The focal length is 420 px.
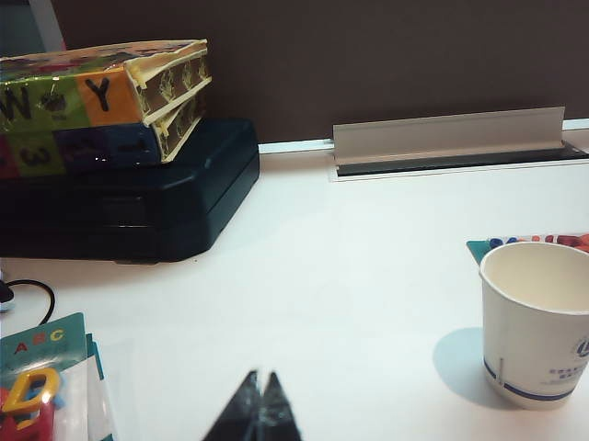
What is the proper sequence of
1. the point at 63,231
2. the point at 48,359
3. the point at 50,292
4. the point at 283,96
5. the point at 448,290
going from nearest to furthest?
the point at 48,359
the point at 448,290
the point at 50,292
the point at 63,231
the point at 283,96

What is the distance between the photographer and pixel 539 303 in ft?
0.915

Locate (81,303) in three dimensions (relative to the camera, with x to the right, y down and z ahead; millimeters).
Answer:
(-211, 79, 401)

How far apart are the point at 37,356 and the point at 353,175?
0.456m

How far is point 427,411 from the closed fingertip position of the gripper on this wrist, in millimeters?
211

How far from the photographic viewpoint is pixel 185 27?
2.114 feet

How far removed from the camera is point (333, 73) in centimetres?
67.7

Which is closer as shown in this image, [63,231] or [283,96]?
[63,231]

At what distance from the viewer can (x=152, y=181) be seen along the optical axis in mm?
425

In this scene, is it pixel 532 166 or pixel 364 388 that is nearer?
pixel 364 388

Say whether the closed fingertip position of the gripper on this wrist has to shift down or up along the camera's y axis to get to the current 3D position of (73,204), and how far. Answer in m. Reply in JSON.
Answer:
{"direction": "up", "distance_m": 0.056}

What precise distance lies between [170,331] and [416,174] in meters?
0.415

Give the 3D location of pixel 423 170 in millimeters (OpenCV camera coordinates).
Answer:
(181, -77, 625)

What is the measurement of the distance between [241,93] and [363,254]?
1.295 feet

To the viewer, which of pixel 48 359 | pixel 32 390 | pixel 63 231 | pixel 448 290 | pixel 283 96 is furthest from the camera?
pixel 283 96

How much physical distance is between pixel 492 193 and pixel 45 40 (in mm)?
2712

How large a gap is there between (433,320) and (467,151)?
428 mm

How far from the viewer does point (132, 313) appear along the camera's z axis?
38.1 centimetres

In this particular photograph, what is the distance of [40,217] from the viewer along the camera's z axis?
452 millimetres

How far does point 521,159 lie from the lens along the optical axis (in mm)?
627

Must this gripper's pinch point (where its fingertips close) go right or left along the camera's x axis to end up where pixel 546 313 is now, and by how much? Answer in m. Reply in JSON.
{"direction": "right", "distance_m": 0.136}

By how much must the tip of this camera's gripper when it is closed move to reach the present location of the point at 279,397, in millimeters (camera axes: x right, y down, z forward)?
(-7, 82, 191)

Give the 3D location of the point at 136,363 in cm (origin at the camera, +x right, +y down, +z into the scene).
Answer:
(-12.9, 11.0, 32.6)

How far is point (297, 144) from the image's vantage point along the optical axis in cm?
73.8

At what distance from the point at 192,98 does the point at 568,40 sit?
0.581m

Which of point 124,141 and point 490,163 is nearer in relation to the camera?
point 124,141

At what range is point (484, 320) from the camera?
0.265 meters
